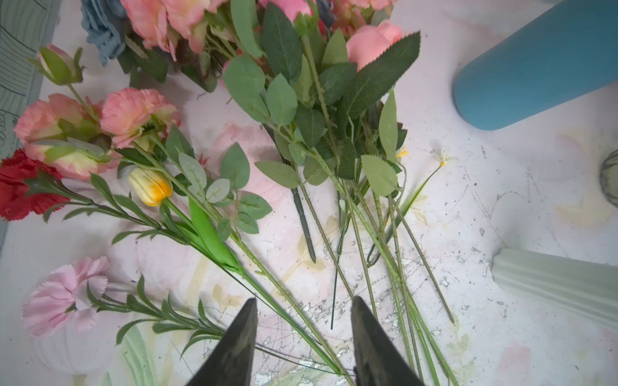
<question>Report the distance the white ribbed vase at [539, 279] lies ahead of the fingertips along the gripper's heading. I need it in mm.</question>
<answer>116mm</answer>
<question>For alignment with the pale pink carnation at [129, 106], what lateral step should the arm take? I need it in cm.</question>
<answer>left by 16.3cm</answer>
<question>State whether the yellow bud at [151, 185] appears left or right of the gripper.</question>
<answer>left</answer>
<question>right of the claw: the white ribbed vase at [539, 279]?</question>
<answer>yes</answer>
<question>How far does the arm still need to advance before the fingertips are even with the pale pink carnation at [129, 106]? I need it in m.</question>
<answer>0.150m</answer>
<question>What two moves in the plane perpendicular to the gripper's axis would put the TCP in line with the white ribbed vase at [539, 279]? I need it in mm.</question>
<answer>right by 274mm, down by 114mm</answer>
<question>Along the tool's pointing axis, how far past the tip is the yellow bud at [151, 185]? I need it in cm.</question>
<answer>14.3cm</answer>
